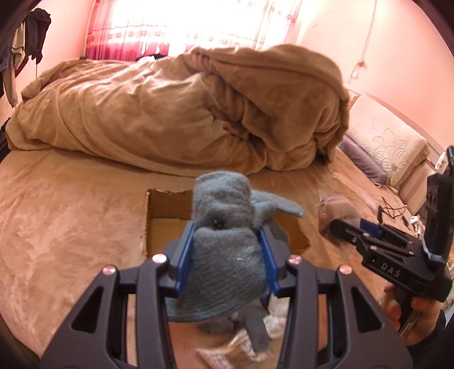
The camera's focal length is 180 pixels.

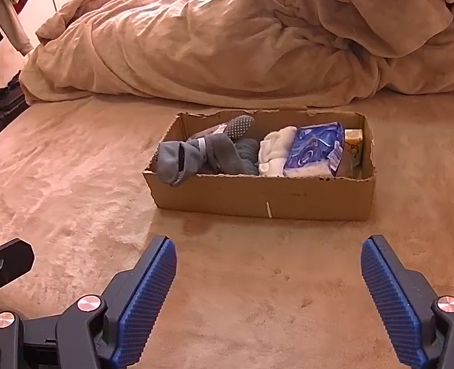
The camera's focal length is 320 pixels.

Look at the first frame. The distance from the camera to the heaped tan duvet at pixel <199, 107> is 34.6 centimeters.
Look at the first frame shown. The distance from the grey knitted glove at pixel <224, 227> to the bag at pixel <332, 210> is 13.1 centimeters.
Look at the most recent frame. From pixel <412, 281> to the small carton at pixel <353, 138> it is 31.0 centimeters.
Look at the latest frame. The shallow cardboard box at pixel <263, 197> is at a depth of 33.3 centimeters.
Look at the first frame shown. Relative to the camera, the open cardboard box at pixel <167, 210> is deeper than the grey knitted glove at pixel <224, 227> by 17.4 centimeters.
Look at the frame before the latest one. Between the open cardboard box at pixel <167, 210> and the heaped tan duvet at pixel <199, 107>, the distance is 22.1 centimeters.
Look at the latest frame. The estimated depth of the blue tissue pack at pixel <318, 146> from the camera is 31.6 centimeters.
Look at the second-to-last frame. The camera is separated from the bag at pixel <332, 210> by 16.2 centimeters.
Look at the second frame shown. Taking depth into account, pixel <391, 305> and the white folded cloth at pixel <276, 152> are 28.1 centimeters apart.
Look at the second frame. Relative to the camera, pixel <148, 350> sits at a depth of 28.6 centimeters.
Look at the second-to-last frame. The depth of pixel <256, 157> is 45.7 centimeters.
